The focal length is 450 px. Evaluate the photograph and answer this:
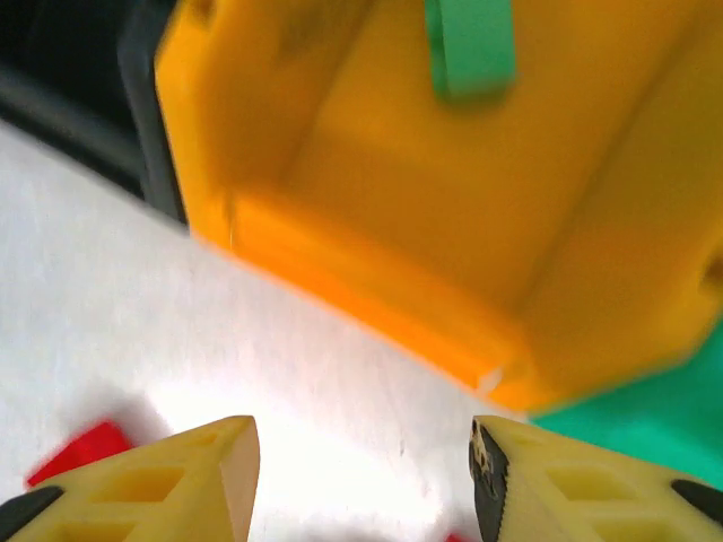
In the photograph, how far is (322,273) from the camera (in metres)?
0.131

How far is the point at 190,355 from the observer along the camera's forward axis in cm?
18.5

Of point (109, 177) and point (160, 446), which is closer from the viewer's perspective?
point (160, 446)

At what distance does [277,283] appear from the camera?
0.176 meters

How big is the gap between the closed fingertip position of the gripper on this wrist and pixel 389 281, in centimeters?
4.6

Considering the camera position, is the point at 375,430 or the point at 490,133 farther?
the point at 375,430

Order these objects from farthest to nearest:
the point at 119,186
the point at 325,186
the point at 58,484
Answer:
the point at 325,186 > the point at 119,186 > the point at 58,484

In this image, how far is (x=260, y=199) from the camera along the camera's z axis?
0.425 feet

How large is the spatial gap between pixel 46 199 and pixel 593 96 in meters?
0.218

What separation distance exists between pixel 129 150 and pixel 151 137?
22 mm

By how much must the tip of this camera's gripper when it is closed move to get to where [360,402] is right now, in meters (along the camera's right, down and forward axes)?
(0.000, 0.017, 0.084)

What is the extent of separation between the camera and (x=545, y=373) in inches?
4.52

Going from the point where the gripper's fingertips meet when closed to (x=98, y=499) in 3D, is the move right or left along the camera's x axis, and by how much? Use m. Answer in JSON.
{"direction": "left", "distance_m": 0.038}

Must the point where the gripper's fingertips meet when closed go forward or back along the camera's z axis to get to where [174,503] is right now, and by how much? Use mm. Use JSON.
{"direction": "back", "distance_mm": 33}

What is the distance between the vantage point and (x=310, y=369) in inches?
7.03

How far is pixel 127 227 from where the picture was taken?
183 mm

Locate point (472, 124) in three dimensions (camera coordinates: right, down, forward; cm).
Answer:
(4.1, -5.3, 15.7)

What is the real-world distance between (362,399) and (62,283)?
0.137 metres

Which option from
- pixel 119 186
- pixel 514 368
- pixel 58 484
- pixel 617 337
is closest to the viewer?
pixel 58 484

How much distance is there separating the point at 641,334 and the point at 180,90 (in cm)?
10.9

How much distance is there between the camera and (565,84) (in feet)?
0.499

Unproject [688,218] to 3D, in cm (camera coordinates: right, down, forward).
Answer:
(6.8, -1.1, 9.0)

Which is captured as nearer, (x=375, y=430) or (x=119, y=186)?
(x=119, y=186)

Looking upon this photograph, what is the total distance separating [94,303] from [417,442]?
14.7cm

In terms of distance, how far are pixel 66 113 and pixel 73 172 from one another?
0.059 meters

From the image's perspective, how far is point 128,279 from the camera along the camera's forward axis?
185 millimetres

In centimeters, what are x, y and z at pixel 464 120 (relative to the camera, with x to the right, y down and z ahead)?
(3.9, -5.4, 15.8)
